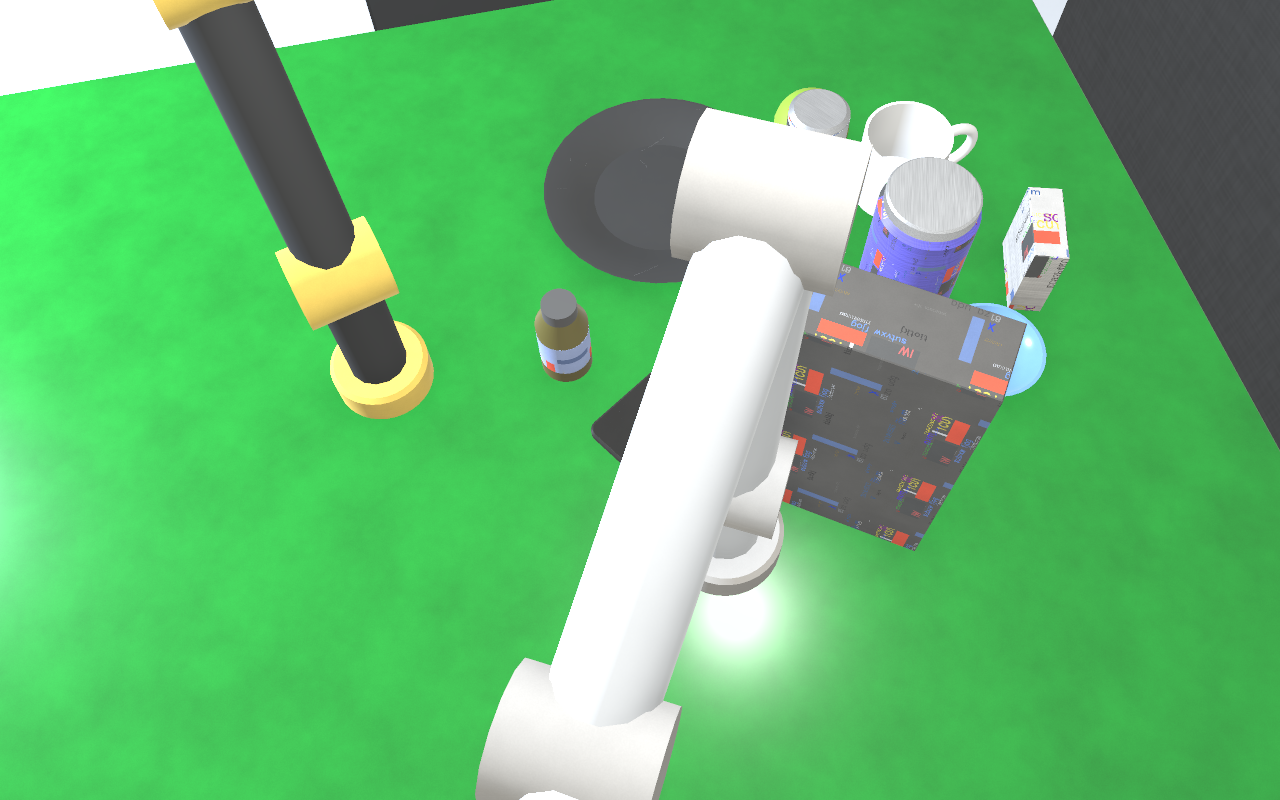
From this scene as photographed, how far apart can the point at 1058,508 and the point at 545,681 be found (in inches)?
22.00

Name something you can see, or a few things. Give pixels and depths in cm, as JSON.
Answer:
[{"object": "jar", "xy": [924, 224], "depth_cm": 87.4}]

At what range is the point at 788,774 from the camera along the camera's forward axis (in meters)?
0.810

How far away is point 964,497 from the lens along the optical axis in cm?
90.9

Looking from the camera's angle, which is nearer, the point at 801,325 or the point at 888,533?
the point at 801,325

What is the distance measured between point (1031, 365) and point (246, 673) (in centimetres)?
70.0

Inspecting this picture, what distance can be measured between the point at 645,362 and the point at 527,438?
126 mm

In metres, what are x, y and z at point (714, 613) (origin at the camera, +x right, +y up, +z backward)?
(0.059, -0.169, -0.867)

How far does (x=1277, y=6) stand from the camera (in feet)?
3.370

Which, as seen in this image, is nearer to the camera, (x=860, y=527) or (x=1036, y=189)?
(x=860, y=527)

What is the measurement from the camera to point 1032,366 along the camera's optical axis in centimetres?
95.1

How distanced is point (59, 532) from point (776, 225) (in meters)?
0.717

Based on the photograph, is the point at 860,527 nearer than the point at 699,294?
No

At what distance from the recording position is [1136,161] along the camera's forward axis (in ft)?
4.279

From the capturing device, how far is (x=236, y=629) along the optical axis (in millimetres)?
869

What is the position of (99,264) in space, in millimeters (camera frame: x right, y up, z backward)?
(-512, 128, -1036)

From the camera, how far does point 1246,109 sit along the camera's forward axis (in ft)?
3.601

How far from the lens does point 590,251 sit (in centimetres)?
101.4
